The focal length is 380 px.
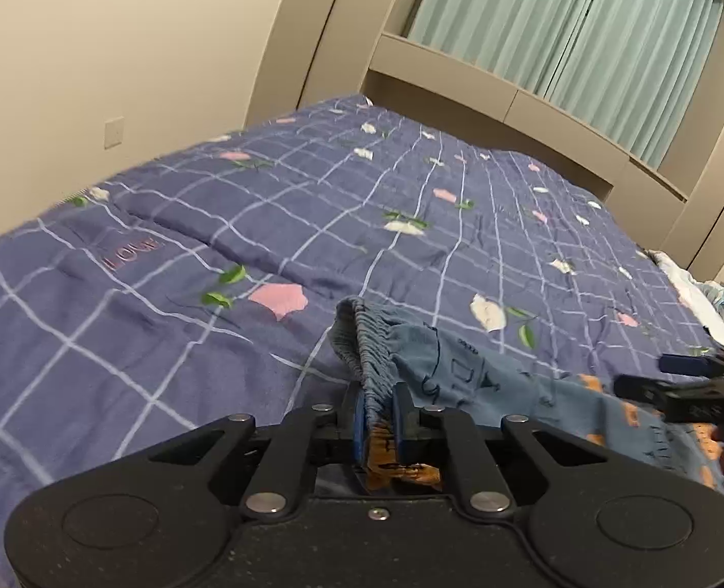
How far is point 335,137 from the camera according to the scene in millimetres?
685

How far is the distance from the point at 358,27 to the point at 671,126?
6.299 feet

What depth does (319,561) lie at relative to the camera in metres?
0.045

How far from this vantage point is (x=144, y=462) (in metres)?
0.064

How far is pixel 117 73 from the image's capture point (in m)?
0.835

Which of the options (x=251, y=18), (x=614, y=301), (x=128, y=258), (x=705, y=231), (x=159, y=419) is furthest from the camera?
(x=705, y=231)

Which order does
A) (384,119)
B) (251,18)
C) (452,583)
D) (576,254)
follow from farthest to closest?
(251,18) > (384,119) > (576,254) > (452,583)

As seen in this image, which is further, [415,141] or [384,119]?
[384,119]

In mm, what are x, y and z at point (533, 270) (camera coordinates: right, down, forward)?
(235, -33, 489)

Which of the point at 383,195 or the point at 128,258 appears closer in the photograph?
the point at 128,258

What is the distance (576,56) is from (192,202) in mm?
2228

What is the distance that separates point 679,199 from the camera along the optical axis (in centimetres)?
147.1

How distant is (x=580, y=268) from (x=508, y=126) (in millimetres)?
1371

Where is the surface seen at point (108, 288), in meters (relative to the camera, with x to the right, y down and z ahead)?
(-0.165, -0.004, 0.209)

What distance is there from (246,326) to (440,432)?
165mm

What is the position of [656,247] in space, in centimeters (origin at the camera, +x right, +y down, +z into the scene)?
(159.6, -26.2, 161.8)

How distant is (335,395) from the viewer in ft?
0.696

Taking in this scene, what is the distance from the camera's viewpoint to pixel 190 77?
46.21 inches

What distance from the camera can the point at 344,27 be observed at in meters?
1.457

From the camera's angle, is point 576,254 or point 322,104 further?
point 322,104

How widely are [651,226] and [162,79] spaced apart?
2.319 metres

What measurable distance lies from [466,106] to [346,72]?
23.55 inches

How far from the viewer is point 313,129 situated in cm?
69.6
